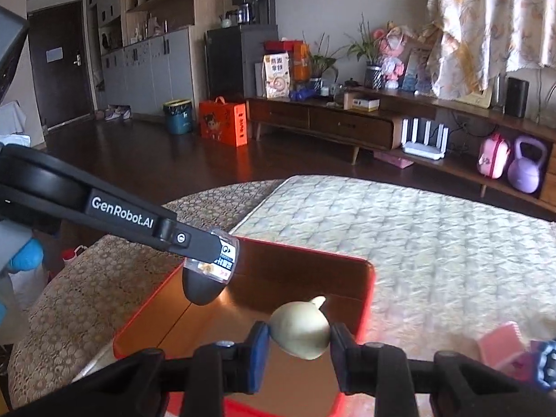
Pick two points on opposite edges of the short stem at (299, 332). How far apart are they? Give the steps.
Actual size ≈ 2.4 cm
Edges: (294, 301), (305, 360)
Apparent size = √((305 - 294)² + (360 - 301)²) = 60 px
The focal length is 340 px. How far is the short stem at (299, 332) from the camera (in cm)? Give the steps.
Distance from the camera = focal length · actual size / apparent size = 340 · 2.4 / 60 = 13.6 cm
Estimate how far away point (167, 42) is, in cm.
256.1
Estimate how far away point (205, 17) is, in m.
2.307
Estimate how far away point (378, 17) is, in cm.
166.5
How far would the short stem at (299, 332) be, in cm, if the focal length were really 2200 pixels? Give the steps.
Distance from the camera = focal length · actual size / apparent size = 2200 · 2.4 / 60 = 88.0 cm
